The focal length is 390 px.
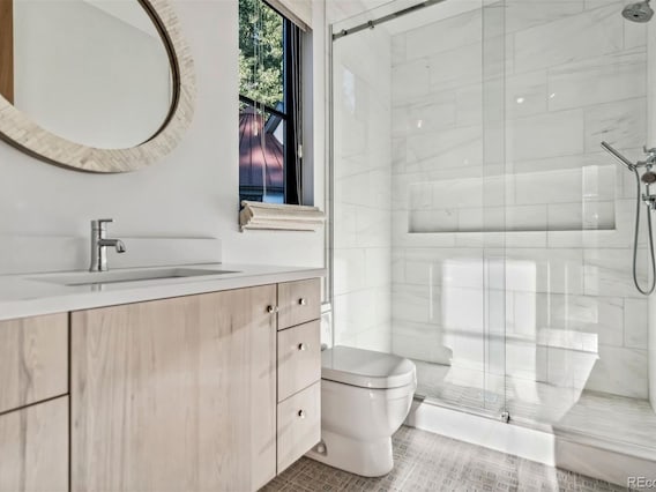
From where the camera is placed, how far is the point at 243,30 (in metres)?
1.74

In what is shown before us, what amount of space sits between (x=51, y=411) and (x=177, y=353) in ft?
0.79

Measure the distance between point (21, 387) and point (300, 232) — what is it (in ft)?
4.99

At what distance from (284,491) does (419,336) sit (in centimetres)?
126

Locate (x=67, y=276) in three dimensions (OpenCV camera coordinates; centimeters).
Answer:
(-68, 8, 102)

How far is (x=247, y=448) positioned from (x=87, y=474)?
425 mm

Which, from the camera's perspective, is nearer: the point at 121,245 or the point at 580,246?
the point at 121,245

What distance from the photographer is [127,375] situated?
2.46ft

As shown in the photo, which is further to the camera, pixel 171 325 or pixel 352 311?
pixel 352 311

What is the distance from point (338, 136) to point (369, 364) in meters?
1.35

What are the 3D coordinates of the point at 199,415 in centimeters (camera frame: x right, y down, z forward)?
(-29, 38, 89)

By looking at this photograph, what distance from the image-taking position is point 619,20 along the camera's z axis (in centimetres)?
193

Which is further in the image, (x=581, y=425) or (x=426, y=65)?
(x=426, y=65)

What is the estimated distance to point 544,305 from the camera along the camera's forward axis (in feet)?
6.90

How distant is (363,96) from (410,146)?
1.46 ft

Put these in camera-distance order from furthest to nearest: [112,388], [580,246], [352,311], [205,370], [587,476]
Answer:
[352,311] > [580,246] > [587,476] > [205,370] > [112,388]

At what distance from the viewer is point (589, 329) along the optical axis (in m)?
2.00

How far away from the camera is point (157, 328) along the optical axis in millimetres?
804

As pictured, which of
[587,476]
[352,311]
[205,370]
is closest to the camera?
[205,370]

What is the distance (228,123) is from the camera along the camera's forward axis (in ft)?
5.28

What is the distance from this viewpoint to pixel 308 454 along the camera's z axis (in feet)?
5.90

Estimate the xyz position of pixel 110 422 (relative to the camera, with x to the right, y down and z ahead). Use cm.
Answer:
(-40, 32, 72)

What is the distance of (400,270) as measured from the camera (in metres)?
2.57
